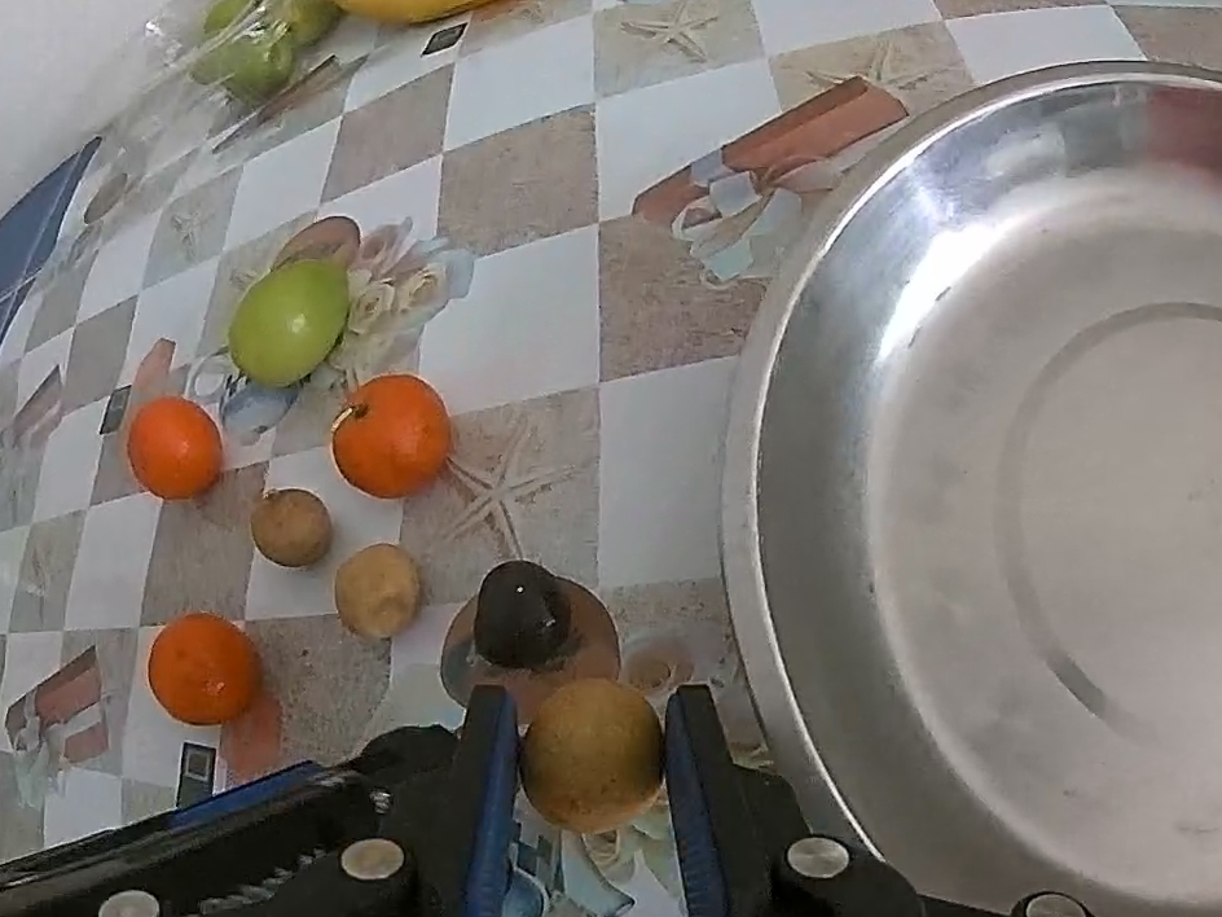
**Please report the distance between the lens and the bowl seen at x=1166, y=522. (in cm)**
15.0 cm

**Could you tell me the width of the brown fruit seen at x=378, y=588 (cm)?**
2.6 cm

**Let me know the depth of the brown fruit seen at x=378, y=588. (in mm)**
213 mm

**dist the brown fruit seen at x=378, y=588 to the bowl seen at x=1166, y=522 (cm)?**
20.5 cm

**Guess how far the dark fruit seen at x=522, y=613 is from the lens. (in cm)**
19.3 cm

